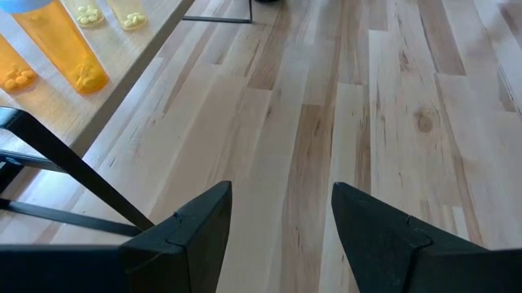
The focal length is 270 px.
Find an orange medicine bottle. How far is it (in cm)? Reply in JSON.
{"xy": [41, 15], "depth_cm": 14.2}
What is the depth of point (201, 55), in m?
0.437
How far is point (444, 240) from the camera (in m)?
0.062
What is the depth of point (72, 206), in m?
0.290
